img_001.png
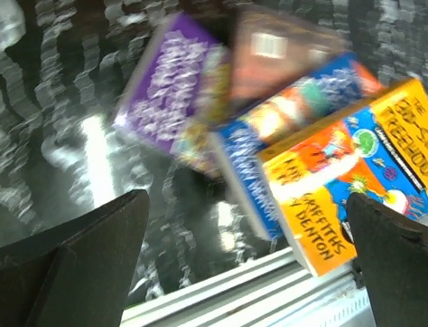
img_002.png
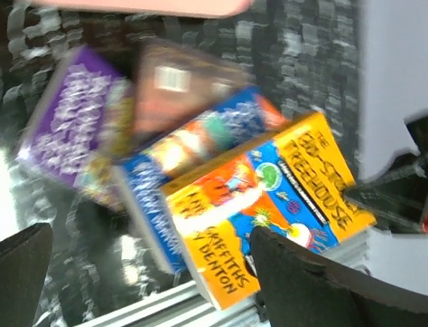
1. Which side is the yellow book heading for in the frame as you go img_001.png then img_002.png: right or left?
Left.
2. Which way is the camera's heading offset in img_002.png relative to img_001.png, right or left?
Right.
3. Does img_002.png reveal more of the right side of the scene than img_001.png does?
Yes.
